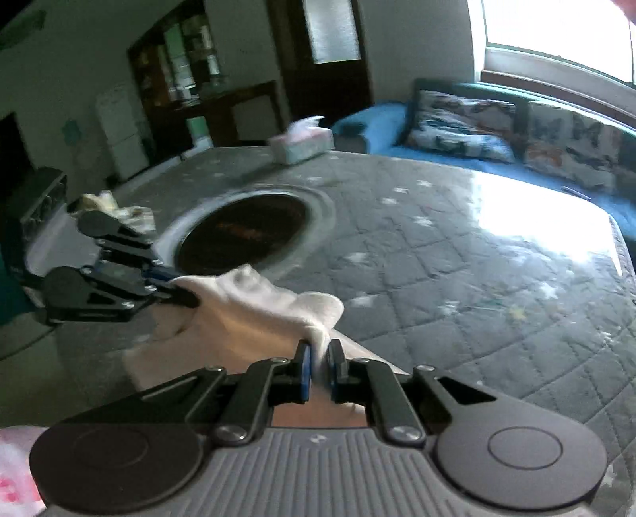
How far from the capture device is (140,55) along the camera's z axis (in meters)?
2.95

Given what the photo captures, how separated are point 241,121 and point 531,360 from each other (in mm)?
3159

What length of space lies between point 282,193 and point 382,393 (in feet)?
1.61

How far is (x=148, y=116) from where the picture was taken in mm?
3615

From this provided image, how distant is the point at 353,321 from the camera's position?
0.928 feet

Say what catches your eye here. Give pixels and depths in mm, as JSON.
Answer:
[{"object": "quilted grey table cover", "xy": [457, 254], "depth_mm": 326}, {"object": "dark round panel", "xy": [243, 234], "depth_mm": 444}, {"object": "tissue box", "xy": [302, 145], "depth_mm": 610}]

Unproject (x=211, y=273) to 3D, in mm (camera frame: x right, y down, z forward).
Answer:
(-143, -4, 382)

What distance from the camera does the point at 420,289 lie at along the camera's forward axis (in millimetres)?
298

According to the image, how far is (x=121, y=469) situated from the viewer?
38 millimetres

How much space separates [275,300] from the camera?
0.677 ft

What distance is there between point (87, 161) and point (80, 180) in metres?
0.30

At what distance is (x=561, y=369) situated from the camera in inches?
7.47

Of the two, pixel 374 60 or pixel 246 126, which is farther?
pixel 246 126

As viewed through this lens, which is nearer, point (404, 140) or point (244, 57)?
point (404, 140)

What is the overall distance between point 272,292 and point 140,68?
508.2cm

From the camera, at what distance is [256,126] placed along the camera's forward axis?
265.6 cm

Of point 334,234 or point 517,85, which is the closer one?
point 334,234

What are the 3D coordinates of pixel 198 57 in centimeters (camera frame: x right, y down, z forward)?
(-140.3, -258.5, 258.6)
